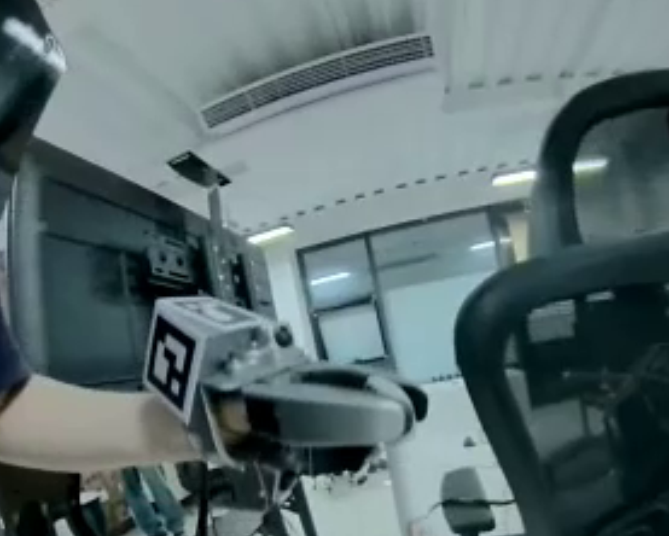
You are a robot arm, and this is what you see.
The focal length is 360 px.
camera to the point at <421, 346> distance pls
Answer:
Maybe 4.26 m.
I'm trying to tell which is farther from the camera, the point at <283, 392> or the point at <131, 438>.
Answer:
The point at <131, 438>, it's more distant.
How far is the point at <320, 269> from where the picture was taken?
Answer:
The depth is 4.80 m.
